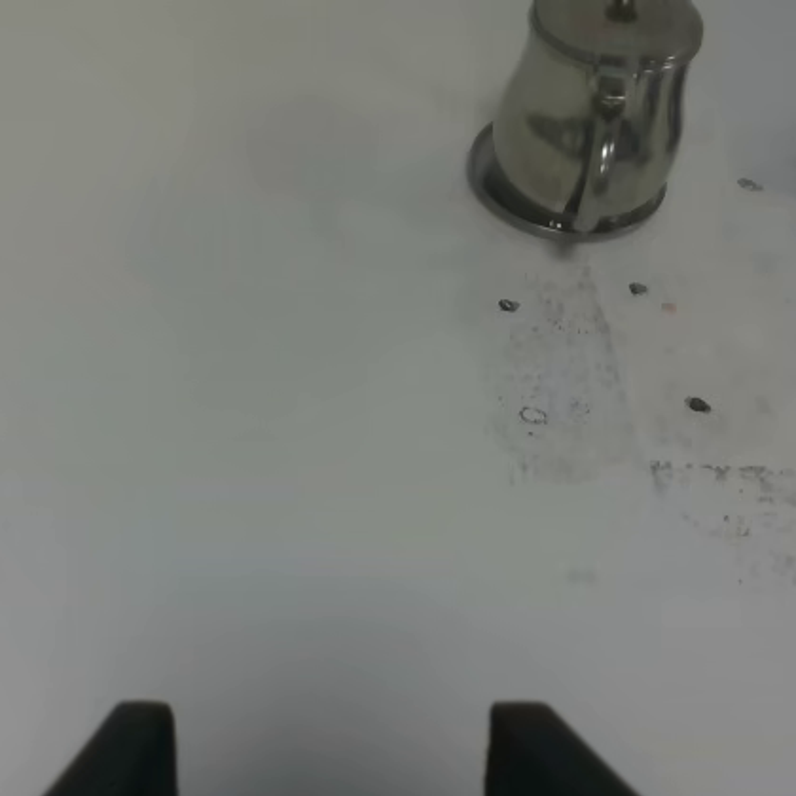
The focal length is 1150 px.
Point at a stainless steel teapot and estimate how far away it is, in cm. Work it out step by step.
Location: (586, 131)
Endpoints: (506, 93), (681, 130)
Size in pixels = sqrt((681 - 506)^2 + (130 - 93)^2) = 179 px
Real size ≈ 7.9 cm
Distance from the camera = focal length * real size / size in pixels = 1150 * 7.9 / 179 = 50.8 cm
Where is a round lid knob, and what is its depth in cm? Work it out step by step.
Location: (615, 33)
Endpoints: (539, 33), (702, 33)
Size in pixels = 702 - 539 = 163 px
Real size ≈ 6.9 cm
Distance from the camera = focal length * real size / size in pixels = 1150 * 6.9 / 163 = 48.7 cm
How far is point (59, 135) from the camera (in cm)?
55.7
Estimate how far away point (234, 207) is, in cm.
53.0
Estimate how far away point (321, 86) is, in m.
0.584
